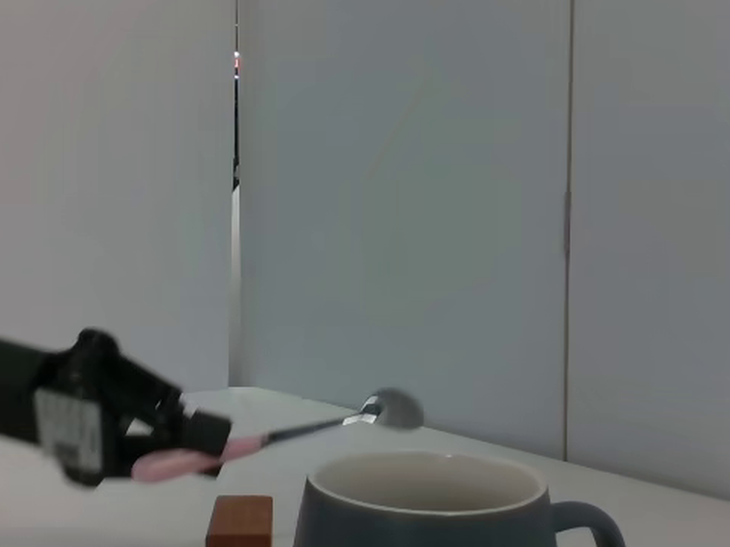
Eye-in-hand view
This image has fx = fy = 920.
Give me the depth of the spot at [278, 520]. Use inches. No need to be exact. 22 in
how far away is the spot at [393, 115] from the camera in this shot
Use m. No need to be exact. 0.84 m
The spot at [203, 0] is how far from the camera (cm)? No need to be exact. 95 cm
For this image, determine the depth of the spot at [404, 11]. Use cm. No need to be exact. 83 cm
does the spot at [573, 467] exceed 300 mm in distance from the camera Yes
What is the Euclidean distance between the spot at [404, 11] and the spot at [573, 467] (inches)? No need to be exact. 17 in
